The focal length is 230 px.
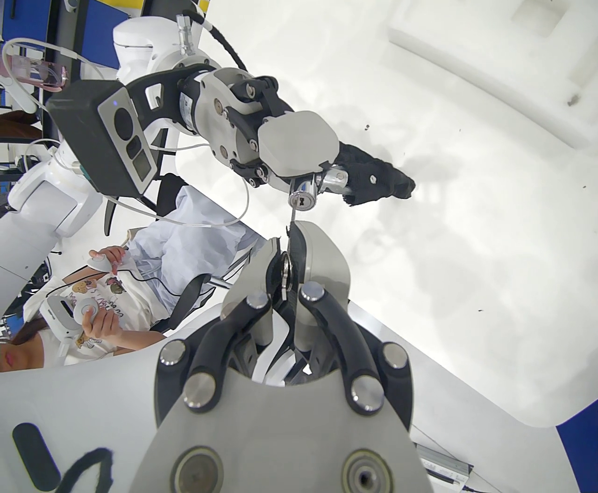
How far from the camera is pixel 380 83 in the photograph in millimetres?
347

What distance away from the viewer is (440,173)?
333mm

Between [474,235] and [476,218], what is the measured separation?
0.083 ft

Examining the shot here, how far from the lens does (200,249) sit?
26.04 inches

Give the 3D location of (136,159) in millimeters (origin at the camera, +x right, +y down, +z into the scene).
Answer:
(-106, -55, 150)

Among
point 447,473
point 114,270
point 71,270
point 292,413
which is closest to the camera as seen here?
point 292,413

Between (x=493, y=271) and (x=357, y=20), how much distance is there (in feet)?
1.494

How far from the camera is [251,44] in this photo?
17.35 inches

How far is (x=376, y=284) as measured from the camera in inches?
16.46

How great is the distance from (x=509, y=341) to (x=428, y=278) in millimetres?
156

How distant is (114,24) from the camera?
137.4 centimetres

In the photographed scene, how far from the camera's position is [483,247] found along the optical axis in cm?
32.3

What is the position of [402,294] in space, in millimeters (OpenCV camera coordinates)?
(202, 100, 397)

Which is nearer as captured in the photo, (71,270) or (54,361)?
(54,361)

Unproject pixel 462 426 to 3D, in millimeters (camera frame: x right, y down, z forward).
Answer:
(800, 864, 942)

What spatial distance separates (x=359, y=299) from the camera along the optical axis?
1.446 feet

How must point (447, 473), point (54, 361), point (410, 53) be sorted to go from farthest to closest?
point (447, 473) → point (54, 361) → point (410, 53)

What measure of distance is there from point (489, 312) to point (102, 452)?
0.530 meters

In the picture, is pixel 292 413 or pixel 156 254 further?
pixel 156 254

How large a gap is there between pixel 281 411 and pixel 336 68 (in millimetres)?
476

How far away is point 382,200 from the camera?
38.4 centimetres

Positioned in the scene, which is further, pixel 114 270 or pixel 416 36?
pixel 114 270

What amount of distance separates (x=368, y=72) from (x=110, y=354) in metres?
0.992
